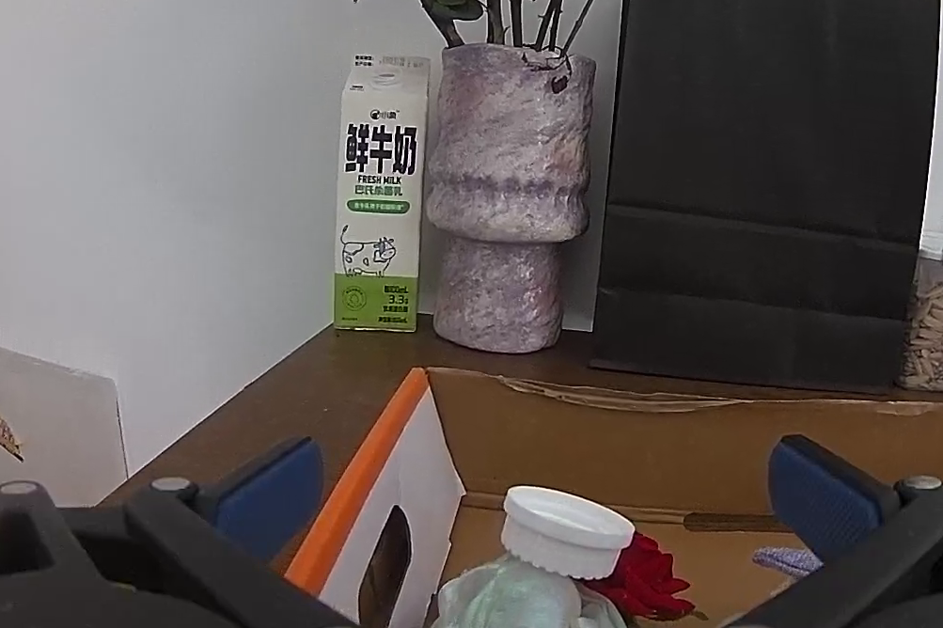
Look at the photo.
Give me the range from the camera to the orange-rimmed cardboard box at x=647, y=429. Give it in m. Around 0.322 m.
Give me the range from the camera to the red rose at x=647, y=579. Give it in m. Around 0.215 m.
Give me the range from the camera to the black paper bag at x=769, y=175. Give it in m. Around 0.516 m.
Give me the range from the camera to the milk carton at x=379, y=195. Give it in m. Around 0.566 m.
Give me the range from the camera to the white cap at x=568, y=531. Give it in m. Around 0.196 m.
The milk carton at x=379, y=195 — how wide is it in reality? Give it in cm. Around 7.1 cm.
